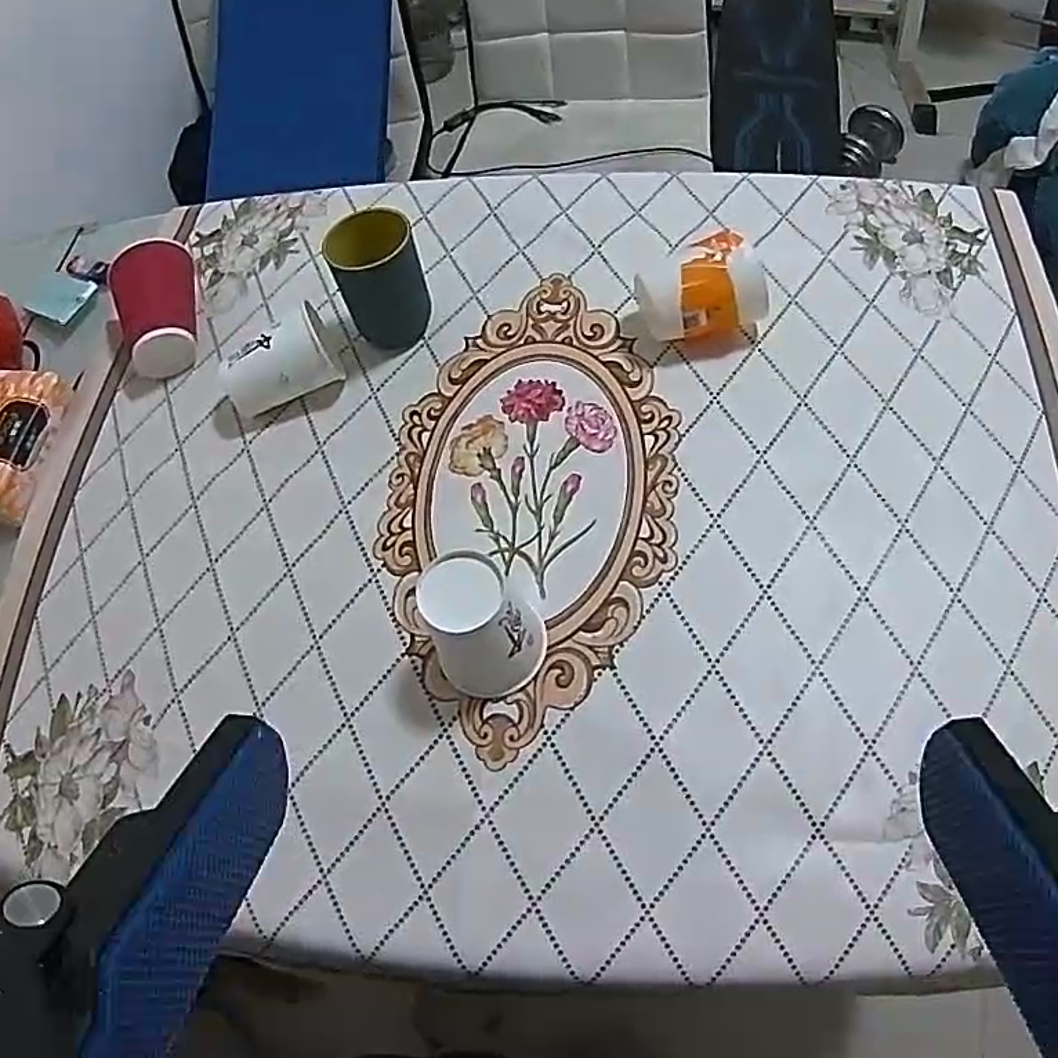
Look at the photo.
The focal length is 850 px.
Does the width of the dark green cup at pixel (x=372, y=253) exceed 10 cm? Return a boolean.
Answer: false
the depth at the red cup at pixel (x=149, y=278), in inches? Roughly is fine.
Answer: approx. 27 in
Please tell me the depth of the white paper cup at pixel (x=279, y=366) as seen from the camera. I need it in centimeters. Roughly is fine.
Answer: approx. 64 cm
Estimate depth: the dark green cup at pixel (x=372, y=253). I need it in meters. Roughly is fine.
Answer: approx. 0.66 m
